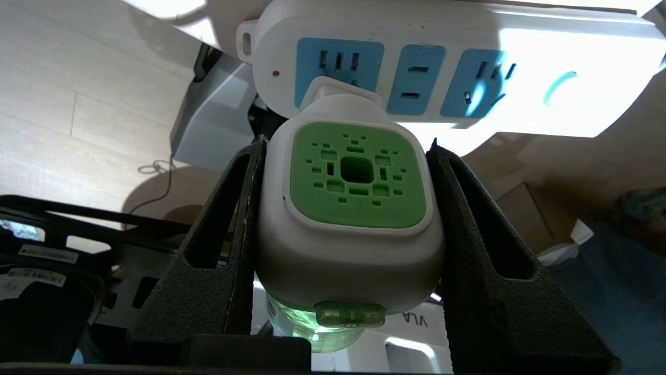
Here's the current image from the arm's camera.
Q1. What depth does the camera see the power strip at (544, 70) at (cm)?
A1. It's roughly 18 centimetres from the lens.

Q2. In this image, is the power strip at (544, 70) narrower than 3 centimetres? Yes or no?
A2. no

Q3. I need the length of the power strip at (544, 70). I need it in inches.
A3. About 8 inches.

